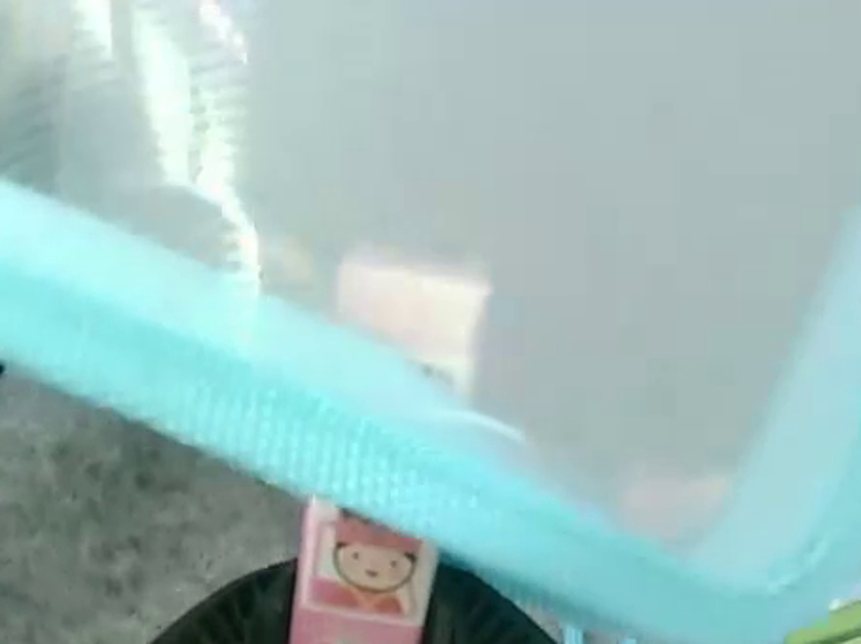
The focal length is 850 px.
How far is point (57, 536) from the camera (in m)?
0.220
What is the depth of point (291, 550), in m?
0.220
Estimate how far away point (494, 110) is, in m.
0.177
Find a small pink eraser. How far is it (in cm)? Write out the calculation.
Location: (363, 584)
Opposite edges: (294, 607), (422, 632)
Span in pixels = √((422 − 294)² + (632 − 607)²) = 130 px
Real span ≈ 1.8 cm
Depth = focal length × real span / span in pixels = 850 × 1.8 / 130 = 11.8 cm
